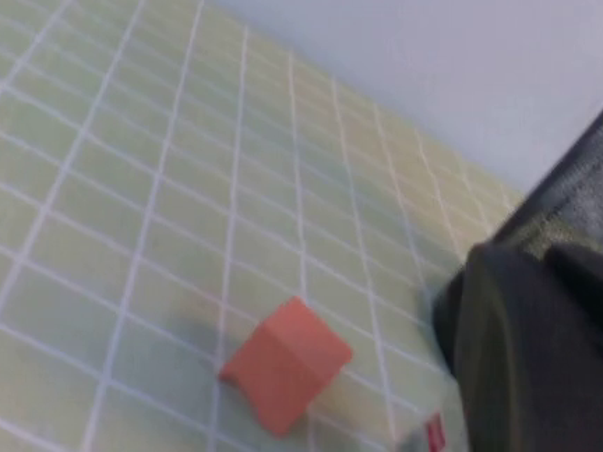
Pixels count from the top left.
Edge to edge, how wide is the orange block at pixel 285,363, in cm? 4.7
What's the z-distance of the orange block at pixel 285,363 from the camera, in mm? 346
